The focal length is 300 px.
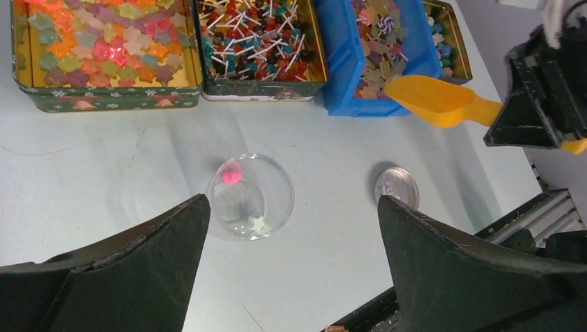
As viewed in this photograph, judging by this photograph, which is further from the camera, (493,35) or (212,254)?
(493,35)

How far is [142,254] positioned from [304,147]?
362 millimetres

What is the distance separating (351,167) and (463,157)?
26.6cm

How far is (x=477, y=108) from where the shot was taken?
340 mm

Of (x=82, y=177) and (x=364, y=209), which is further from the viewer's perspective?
(x=364, y=209)

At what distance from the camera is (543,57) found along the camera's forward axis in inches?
9.43

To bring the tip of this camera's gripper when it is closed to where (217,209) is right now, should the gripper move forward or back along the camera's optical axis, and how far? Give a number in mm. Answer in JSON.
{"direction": "forward", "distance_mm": 217}

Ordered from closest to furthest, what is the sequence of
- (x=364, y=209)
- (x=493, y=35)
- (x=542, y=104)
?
(x=542, y=104) < (x=364, y=209) < (x=493, y=35)

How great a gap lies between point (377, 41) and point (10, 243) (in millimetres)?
520

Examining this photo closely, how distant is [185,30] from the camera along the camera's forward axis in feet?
1.299

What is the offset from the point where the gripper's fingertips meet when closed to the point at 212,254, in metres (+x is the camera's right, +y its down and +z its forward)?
(-0.096, 0.087, 0.202)

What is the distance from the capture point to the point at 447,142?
1.867 ft

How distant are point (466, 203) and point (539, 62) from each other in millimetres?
365

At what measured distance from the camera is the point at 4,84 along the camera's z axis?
31.2 centimetres

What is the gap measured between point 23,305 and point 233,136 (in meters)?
0.355

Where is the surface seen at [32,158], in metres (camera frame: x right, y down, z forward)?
(-0.273, -0.009, 0.305)

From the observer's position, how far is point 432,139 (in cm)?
55.3

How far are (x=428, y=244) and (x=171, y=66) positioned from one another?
0.381 metres

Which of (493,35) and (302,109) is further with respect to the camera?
(493,35)

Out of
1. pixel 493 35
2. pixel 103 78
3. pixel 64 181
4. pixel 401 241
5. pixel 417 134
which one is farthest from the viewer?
pixel 493 35

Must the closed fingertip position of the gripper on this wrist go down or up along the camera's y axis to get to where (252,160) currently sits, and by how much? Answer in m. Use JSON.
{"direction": "up", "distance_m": 0.026}

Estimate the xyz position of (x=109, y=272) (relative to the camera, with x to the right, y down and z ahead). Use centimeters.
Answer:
(-4.5, 2.5, 7.0)

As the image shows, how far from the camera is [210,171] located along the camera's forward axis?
37.6 cm

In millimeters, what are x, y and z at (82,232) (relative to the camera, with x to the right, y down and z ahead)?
(-222, 69, 306)

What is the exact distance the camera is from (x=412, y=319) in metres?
0.106

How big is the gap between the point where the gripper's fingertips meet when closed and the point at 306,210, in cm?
26.9

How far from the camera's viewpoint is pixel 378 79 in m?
0.469
